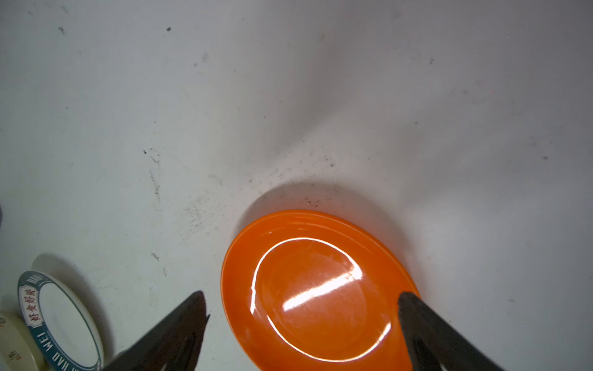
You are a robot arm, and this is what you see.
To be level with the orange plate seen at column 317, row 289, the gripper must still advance 4.4 cm.
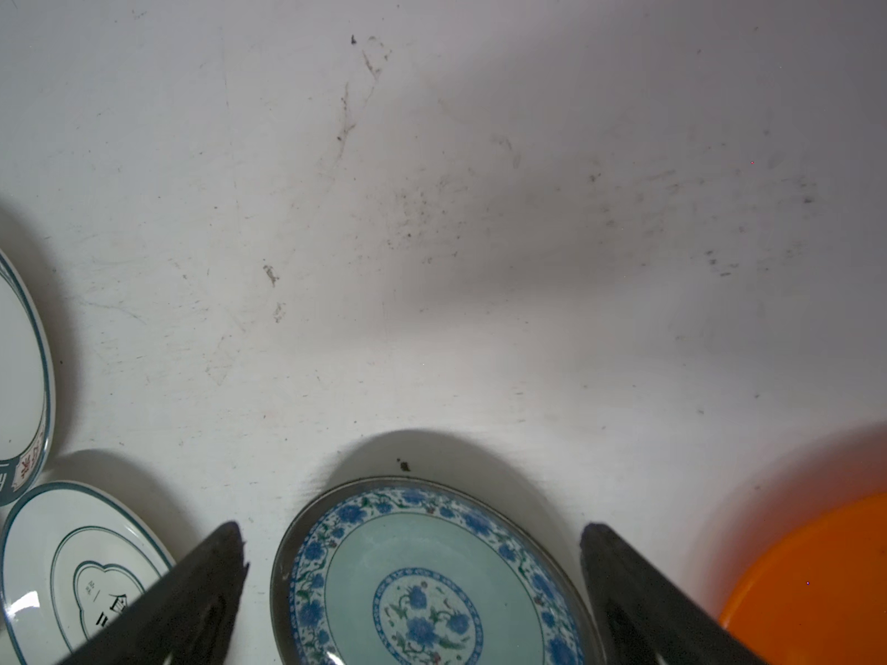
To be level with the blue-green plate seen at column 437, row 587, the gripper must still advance 4.4 cm.
